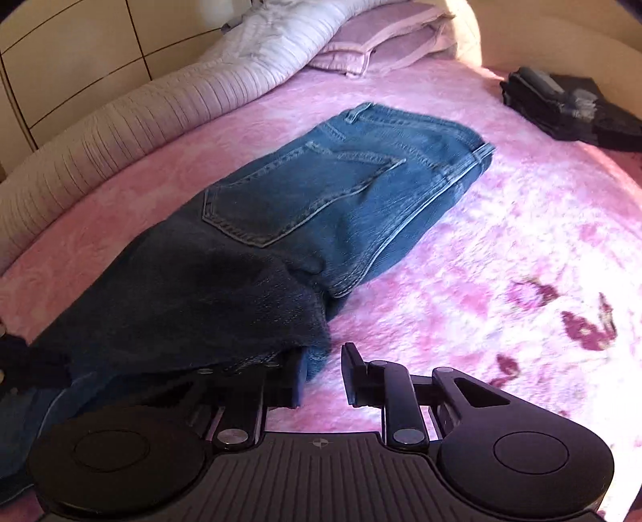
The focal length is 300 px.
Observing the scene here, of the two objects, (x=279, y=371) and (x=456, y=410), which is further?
(x=279, y=371)

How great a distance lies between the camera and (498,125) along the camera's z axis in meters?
0.37

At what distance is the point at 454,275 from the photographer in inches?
7.67

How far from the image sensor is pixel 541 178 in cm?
26.9

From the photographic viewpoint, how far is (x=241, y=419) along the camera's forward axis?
0.07 meters

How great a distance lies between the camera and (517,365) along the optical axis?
141 millimetres

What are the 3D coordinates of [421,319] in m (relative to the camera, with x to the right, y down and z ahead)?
(0.066, 0.024, 0.176)

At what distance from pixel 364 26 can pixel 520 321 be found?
73.1 centimetres

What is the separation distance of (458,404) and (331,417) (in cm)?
9.1

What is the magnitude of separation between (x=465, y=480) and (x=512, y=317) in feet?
0.52

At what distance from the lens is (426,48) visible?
58.8cm

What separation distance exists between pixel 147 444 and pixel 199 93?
64.6 centimetres

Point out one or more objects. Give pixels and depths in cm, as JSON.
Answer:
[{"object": "lilac pillow", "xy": [377, 44], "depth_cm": 54.0}, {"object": "pink rose-patterned blanket", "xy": [481, 241], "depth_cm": 21.3}, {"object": "rolled striped quilt", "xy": [132, 124], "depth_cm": 45.4}]

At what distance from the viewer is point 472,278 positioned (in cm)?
19.0

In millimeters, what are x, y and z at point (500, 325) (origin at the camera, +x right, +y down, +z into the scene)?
(117, 28, 162)

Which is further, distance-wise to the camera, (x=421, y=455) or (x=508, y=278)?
(x=508, y=278)

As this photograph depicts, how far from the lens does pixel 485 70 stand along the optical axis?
56.2 cm

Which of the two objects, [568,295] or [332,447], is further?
[568,295]
